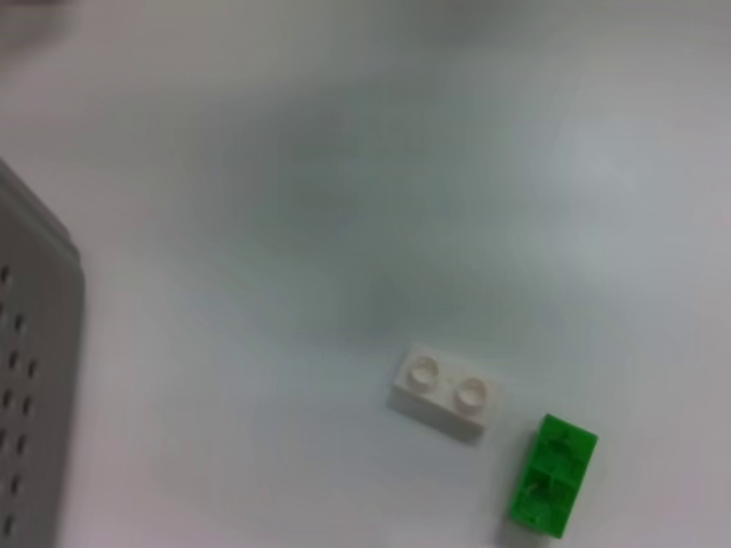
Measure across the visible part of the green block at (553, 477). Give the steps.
Real size ≈ 1.6 cm
Edges: (524, 467), (579, 487)
Size in the image = sqrt((579 - 524)^2 + (487 - 467)^2) = 59 px
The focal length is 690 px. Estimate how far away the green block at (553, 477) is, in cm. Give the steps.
Distance from the camera = focal length * real size / size in the image = 690 * 1.6 / 59 = 18.7 cm
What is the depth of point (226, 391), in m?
0.228
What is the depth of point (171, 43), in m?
0.275
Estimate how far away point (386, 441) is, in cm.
21.9
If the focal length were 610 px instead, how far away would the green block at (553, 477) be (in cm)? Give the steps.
Distance from the camera = focal length * real size / size in the image = 610 * 1.6 / 59 = 16.5 cm
